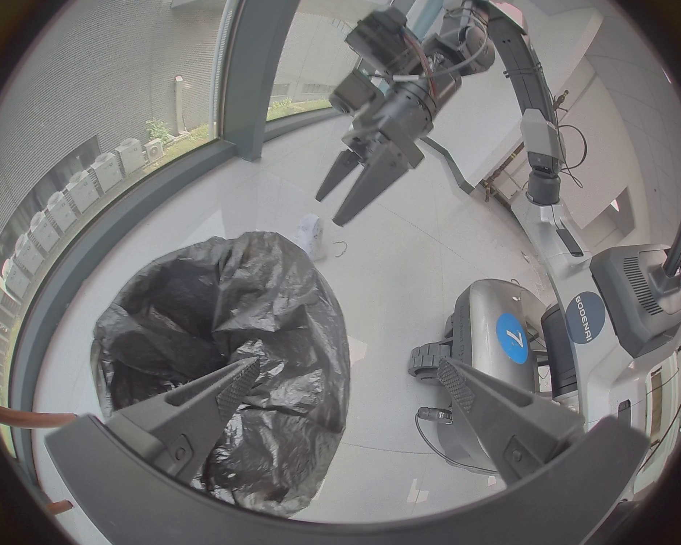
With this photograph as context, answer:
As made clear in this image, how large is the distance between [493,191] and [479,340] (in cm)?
293.3

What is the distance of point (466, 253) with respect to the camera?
0.877 m

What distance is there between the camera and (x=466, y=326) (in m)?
0.295

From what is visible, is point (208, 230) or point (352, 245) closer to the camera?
point (208, 230)

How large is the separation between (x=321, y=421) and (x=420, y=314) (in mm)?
494

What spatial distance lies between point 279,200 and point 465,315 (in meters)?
0.588

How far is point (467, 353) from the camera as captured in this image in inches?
10.38

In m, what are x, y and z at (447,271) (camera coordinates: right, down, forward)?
(0.440, -0.002, 0.716)

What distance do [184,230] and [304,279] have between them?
0.440 meters

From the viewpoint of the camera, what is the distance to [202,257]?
0.157 meters

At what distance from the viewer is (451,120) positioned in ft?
6.120

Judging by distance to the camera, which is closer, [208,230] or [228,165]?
[208,230]

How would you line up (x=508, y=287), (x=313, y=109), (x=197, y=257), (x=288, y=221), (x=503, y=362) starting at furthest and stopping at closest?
(x=313, y=109)
(x=288, y=221)
(x=508, y=287)
(x=503, y=362)
(x=197, y=257)

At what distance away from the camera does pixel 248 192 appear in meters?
0.536

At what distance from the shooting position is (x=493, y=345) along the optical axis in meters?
0.247

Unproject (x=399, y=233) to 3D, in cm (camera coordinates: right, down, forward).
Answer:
(22.9, -15.1, 71.4)

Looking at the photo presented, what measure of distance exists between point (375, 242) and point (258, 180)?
18.01 inches

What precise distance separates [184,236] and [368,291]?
506mm

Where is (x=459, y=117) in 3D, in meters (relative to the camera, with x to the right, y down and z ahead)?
(1.574, -2.050, 1.781)

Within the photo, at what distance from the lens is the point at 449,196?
127.4cm

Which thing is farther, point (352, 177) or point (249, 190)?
point (352, 177)

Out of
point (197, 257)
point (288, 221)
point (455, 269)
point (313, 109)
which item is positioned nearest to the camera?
point (197, 257)

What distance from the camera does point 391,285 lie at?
557mm
